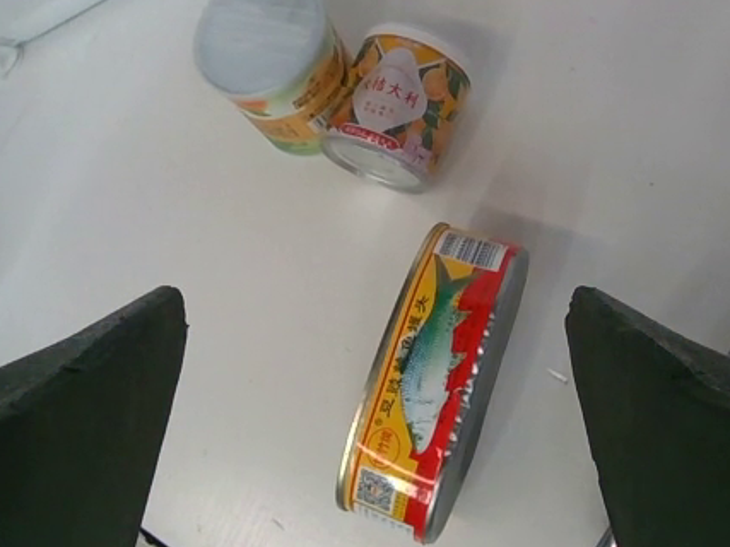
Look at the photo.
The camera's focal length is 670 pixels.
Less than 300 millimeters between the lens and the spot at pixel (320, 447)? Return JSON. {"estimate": false}
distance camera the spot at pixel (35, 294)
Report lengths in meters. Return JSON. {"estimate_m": 0.454}
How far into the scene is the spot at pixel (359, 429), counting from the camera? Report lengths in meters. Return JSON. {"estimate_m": 0.297}
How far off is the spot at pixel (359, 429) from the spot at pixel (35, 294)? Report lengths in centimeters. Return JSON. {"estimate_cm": 27.5}
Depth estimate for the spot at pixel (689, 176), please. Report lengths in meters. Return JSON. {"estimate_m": 0.345}
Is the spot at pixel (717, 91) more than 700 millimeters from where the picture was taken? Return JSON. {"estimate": false}
